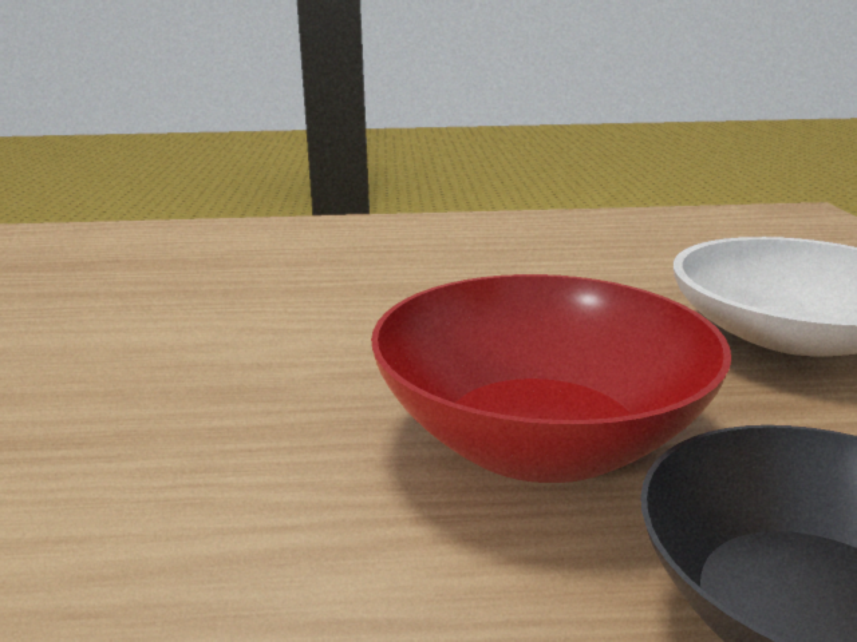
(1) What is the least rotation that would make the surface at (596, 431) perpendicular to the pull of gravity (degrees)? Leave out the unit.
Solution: 78
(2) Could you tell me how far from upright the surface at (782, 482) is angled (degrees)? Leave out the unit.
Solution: 35
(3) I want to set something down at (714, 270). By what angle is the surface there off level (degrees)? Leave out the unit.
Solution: 47
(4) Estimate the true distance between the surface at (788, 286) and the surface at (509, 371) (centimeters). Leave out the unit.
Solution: 18.7
